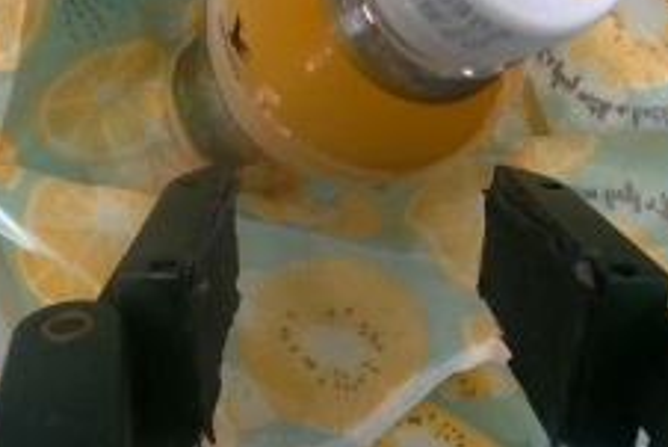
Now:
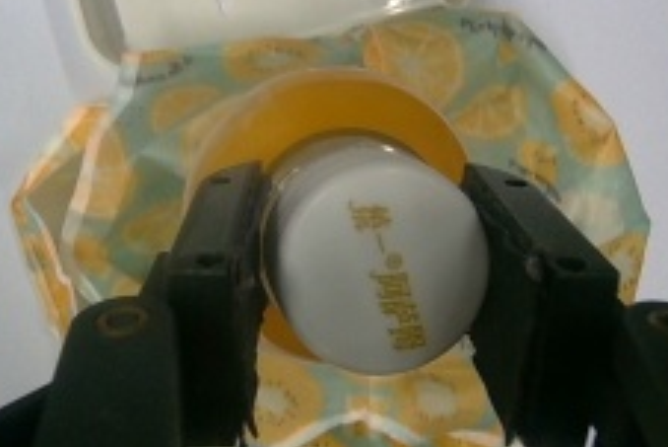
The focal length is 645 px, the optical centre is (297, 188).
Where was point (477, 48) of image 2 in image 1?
out of view
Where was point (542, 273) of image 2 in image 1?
on the gripper
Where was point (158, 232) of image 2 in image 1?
[98, 122]
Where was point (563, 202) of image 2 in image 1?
out of view
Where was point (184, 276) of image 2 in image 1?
on the gripper
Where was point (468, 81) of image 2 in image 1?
out of view
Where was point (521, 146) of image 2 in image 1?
out of view
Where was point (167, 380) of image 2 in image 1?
on the gripper
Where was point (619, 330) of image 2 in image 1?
on the gripper
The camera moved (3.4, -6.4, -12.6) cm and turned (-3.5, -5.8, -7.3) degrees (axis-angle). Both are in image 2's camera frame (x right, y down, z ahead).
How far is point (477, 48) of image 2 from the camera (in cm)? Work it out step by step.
In image 1: out of view, so can't triangulate
Depth ≈ 29.8 cm
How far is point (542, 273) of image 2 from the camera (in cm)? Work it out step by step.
In image 1: it moves with the camera, so can't triangulate
Depth ≈ 7.8 cm
